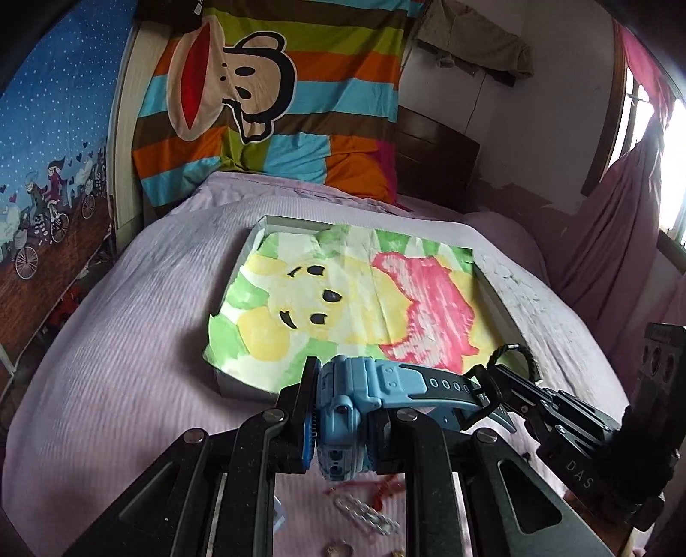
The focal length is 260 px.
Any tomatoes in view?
No.
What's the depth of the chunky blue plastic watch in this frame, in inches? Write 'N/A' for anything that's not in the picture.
3.2
